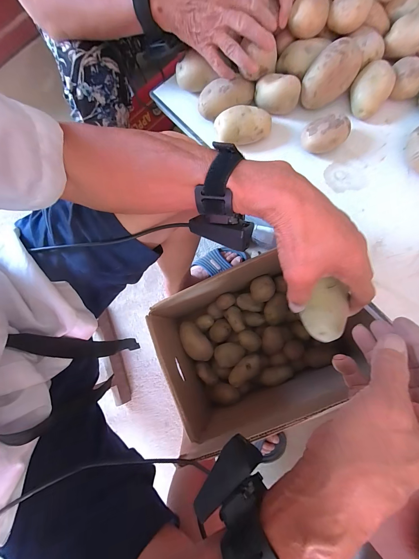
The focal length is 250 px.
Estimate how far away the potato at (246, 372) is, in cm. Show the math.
Edges: (259, 356), (231, 385)
Real span: about 9.9 cm
Apparent span = sqrt((259 - 231)^2 + (385 - 356)^2) = 40 px
Depth = focal length * real span / apparent span = 250 * 9.9 / 40 = 61.9 cm
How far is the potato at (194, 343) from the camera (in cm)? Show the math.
Edges: (180, 324), (209, 360)
Real span: about 11.7 cm
Apparent span = sqrt((209 - 180)^2 + (360 - 324)^2) = 46 px
Depth = focal length * real span / apparent span = 250 * 11.7 / 46 = 63.6 cm
